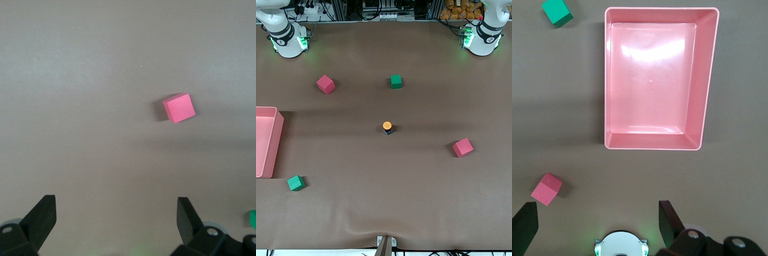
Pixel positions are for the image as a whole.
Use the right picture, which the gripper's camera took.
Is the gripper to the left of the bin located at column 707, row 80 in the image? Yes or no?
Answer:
yes
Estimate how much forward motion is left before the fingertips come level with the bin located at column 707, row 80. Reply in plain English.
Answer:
Along where the gripper points, the separation between its tips and the bin located at column 707, row 80 is 33.0 centimeters.
